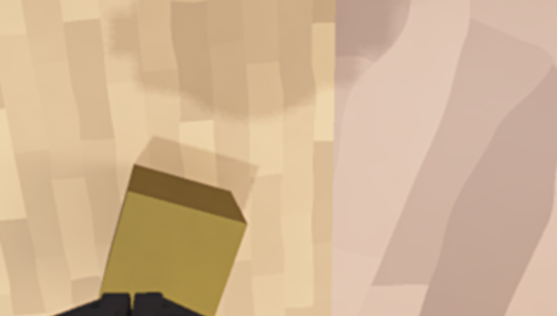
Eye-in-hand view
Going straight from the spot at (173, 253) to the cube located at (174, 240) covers 0.2 inches.
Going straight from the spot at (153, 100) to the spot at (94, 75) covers 1.1 inches.
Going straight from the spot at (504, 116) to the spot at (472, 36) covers 1.7 inches.
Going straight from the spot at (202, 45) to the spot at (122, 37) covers 1.4 inches.
